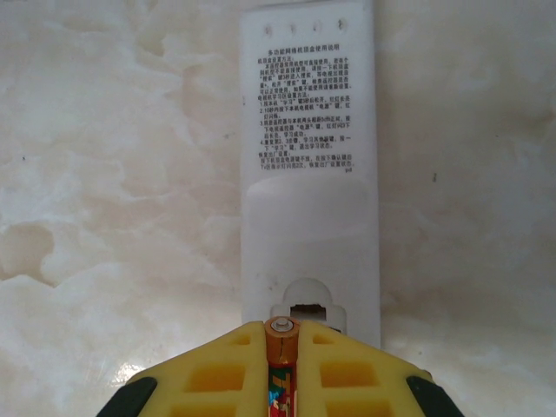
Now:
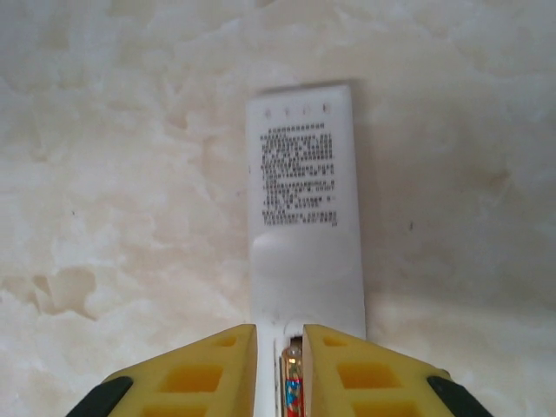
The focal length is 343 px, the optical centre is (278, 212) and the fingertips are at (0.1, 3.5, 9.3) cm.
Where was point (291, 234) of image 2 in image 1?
[294, 182]
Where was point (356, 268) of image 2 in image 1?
[372, 223]
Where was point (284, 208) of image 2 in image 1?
[286, 149]
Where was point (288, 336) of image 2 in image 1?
[288, 304]
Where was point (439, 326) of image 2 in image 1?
[462, 294]
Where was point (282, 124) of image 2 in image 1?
[287, 44]
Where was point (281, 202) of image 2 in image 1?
[282, 142]
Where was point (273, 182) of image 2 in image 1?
[273, 117]
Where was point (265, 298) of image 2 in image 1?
[260, 260]
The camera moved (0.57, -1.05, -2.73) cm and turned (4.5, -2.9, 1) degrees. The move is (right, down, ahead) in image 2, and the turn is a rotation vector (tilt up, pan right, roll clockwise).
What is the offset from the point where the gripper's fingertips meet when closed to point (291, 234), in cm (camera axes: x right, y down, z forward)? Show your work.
In image 1: (294, 182)
Lens distortion: small
Corrected for the turn = (294, 182) rotated by (-4.5, 2.9, -1) degrees = (311, 209)
Disparity in y = 209 - 234 = -25 px
Pixels from centre = 209 - 212 = -3 px
Depth = (focal length × move down - pixels from centre × move ahead) / disparity = (343 × (-1.05) - (-3) × (-2.73)) / (-25) = (-360.15 - 8.19) / (-25) = -368.34 / (-25) = 14.7 cm
Right of the camera = (x - centre x) × depth / focal length = (291 - 278) × 14.7 / 343 = 0.6 cm
Down from the camera = (y - centre y) × depth / focal length = (234 - 212) × 14.7 / 343 = 0.9 cm
Offset = (right, down, depth) - fingertips = (0.6, 0.9, 14.7) - (0.1, 3.5, 9.3) = (0.5, -2.6, 5.4) cm
Between the fingers? no
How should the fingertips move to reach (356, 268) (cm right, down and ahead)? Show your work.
In image 1: (372, 223)
Lens distortion: small
Corrected for the turn = (372, 223) rotated by (-4.5, 2.9, -1) degrees = (392, 249)
Disparity in x = 392 - 356 = 36 px
Pixels from centre = 392 - 278 = 114 px
Depth = (focal length × move right - pixels from centre × move ahead) / disparity = (343 × 0.57 - 114 × (-2.73)) / 36 = (195.51 - (-311.22)) / 36 = 506.73 / 36 = 14.1 cm
Right of the camera = (x - centre x) × depth / focal length = (356 - 278) × 14.1 / 343 = 3.2 cm
Down from the camera = (y - centre y) × depth / focal length = (268 - 212) × 14.1 / 343 = 2.3 cm
Offset = (right, down, depth) - fingertips = (3.2, 2.3, 14.1) - (0.1, 3.5, 9.3) = (3.1, -1.2, 4.8) cm
Between the fingers? no
